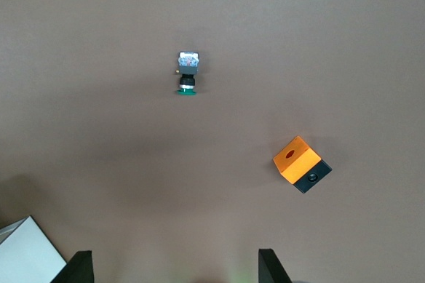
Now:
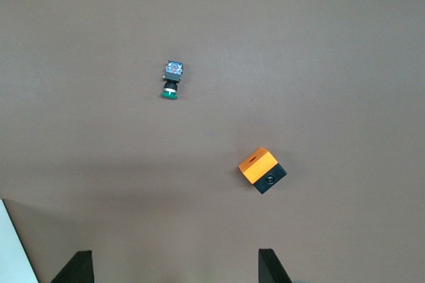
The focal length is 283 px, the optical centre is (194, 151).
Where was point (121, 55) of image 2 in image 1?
[124, 50]
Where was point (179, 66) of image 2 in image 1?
[194, 56]
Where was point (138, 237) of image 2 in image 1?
[173, 237]
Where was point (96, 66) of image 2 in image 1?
[97, 67]
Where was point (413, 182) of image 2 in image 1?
out of view
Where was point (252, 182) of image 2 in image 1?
[291, 183]
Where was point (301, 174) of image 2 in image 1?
[345, 160]
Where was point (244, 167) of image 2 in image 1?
[280, 164]
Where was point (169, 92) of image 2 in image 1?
[186, 89]
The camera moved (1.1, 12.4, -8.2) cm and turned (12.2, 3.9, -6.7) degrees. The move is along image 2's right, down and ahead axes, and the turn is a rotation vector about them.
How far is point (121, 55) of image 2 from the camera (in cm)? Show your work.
Match in image 1: (124, 50)
Lens distortion: small
Corrected for the turn = (124, 50) rotated by (-12.2, -3.9, 6.7) degrees = (116, 105)
Shift in y = 105 - 55 = 50 px
Pixels from centre = 105 - 151 = -46 px
Depth = (focal length * move down - pixels from centre * move ahead) / shift = (283 * 12.4 - (-46) * (-8.2)) / 50 = (3509.2 - 377.2) / 50 = 3132 / 50 = 62.6 cm
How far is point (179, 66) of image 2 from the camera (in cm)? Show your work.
Match in image 1: (194, 56)
Lens distortion: small
Corrected for the turn = (194, 56) rotated by (-12.2, -3.9, 6.7) degrees = (182, 119)
Shift in y = 119 - 66 = 53 px
Pixels from centre = 119 - 151 = -32 px
Depth = (focal length * move down - pixels from centre * move ahead) / shift = (283 * 12.4 - (-32) * (-8.2)) / 53 = (3509.2 - 262.4) / 53 = 3246.8 / 53 = 61.3 cm
